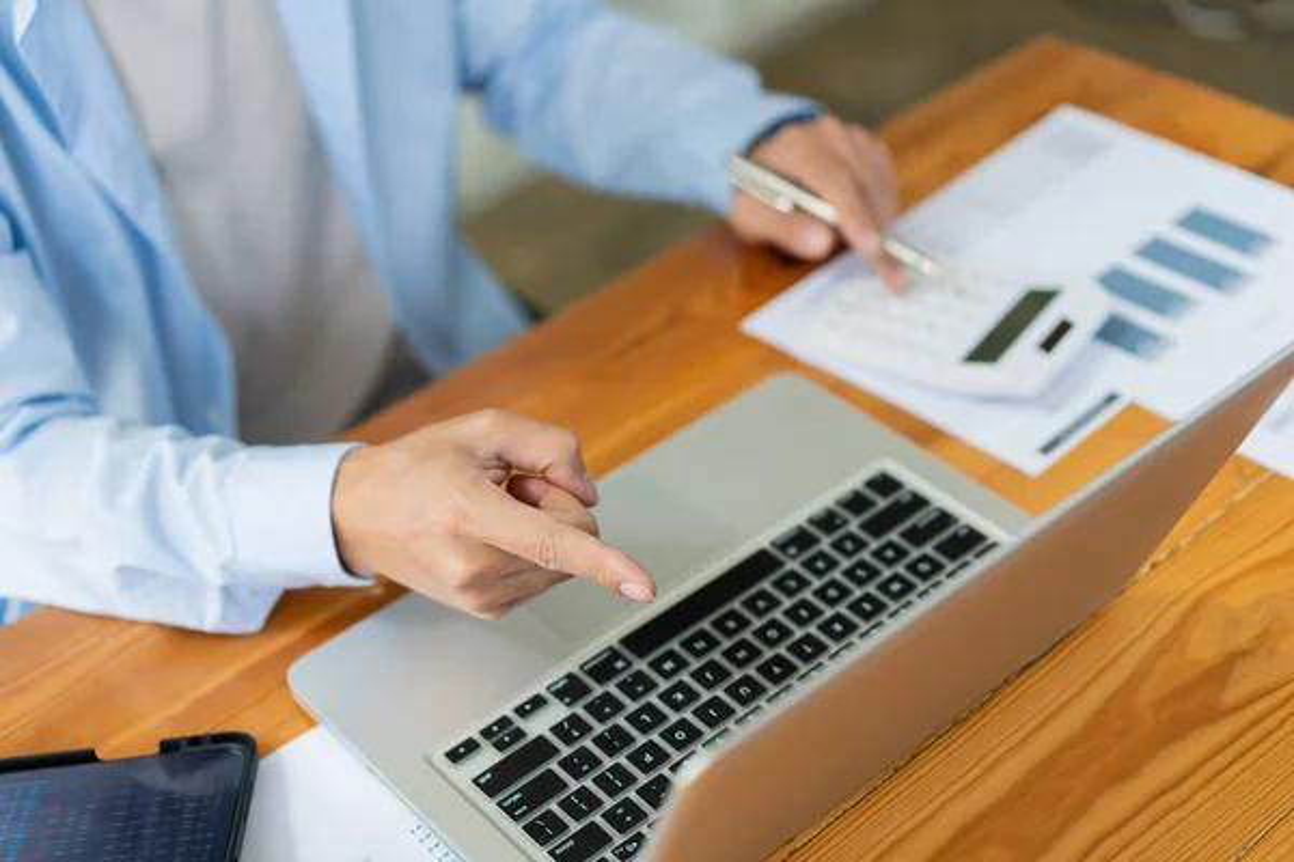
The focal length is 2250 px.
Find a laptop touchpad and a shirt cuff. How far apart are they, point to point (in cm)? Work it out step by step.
Laptop touchpad: pixel (645, 541), depth ≈ 110.4 cm
Shirt cuff: pixel (287, 516), depth ≈ 108.0 cm
Difference in the image plane ≈ 17.2 cm
Depth difference = 110.4 − 108.0 = 2.4 cm
Total distance = √(difference in the image plane² + depth difference²) = √(17.2² + 2.4²) = 17.4 cm
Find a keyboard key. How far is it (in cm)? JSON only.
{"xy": [701, 604], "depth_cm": 106.1}
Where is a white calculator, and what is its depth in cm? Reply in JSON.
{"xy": [960, 330], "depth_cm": 119.8}
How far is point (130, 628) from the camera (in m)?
1.09
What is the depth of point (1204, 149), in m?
1.33
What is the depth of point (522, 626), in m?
1.07
